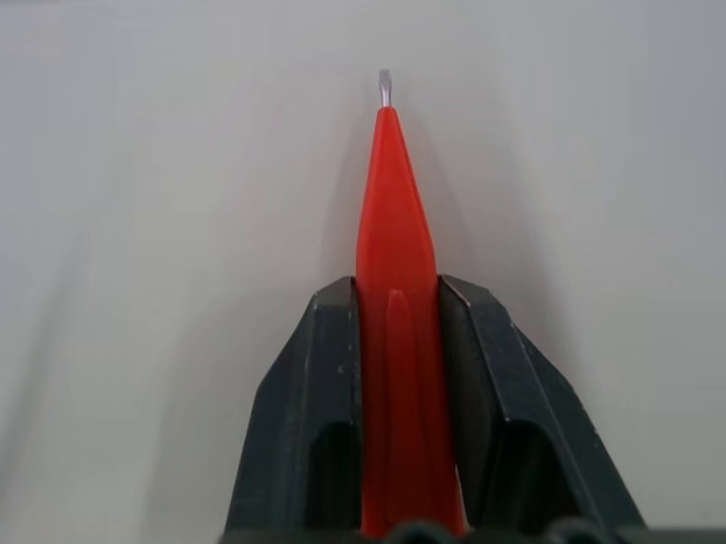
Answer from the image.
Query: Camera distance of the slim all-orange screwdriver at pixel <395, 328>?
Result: 0.084 meters.
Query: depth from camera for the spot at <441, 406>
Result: 0.079 meters.
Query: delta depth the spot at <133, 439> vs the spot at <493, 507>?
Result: 0.029 meters.
